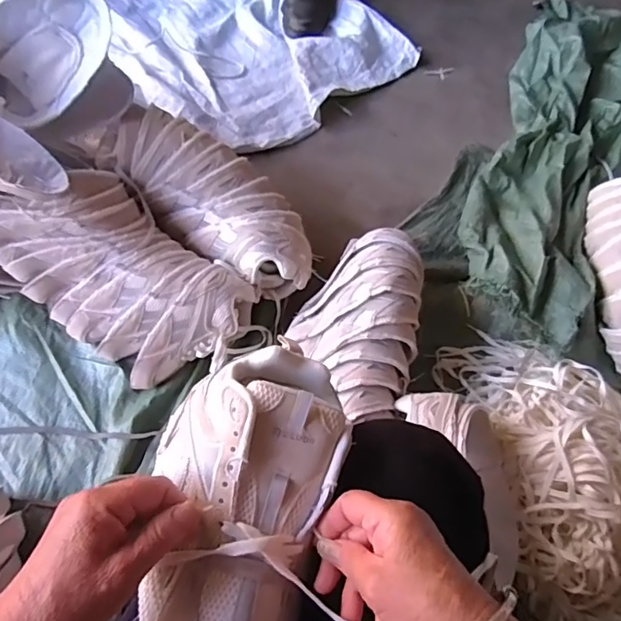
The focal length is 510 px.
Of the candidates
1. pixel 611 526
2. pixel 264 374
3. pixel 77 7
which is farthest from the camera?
pixel 77 7

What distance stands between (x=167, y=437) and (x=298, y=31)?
1.119 meters

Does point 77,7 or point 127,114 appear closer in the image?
point 77,7

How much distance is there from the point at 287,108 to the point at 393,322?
2.105ft

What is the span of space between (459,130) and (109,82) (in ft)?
2.337

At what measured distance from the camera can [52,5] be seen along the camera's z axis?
74.6cm

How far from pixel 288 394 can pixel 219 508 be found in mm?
89

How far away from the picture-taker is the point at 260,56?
1.222m

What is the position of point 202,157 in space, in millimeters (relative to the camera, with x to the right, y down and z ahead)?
(-169, -238, 824)

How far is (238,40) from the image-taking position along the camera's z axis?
1.247m

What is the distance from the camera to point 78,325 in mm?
807

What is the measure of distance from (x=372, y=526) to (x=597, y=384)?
0.609 m

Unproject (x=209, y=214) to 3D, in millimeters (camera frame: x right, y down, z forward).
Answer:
(-161, -151, 829)

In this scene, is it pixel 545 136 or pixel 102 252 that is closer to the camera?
pixel 102 252

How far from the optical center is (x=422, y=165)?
42.52 inches

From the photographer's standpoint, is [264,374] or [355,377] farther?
[355,377]

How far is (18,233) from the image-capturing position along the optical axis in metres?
0.768

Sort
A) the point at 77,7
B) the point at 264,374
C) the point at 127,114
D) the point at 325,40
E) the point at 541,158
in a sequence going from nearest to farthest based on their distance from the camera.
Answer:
1. the point at 264,374
2. the point at 77,7
3. the point at 127,114
4. the point at 541,158
5. the point at 325,40

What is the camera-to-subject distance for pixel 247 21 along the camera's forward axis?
1279 millimetres

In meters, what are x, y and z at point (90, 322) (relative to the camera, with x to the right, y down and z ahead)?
(-0.343, 0.023, 0.803)

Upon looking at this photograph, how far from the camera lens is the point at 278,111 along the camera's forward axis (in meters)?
1.133

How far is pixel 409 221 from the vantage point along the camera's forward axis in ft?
3.222

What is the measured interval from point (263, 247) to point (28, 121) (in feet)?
1.307
